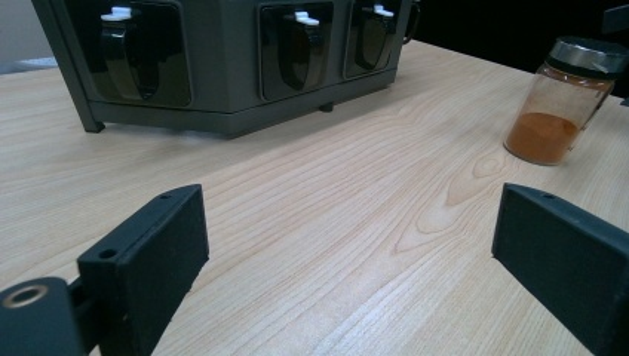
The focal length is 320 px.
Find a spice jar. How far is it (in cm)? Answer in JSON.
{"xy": [557, 104], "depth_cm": 28.0}
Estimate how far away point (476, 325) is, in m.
0.173
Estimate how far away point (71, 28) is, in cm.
25.0
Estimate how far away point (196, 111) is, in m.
0.292
